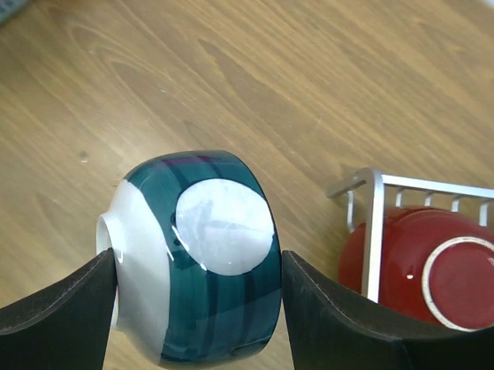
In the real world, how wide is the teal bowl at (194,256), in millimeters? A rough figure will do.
69 millimeters
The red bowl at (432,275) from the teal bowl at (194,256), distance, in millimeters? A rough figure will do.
164 millimeters
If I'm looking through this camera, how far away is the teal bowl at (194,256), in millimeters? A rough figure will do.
132 millimeters
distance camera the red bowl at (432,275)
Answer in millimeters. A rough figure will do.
211 millimeters
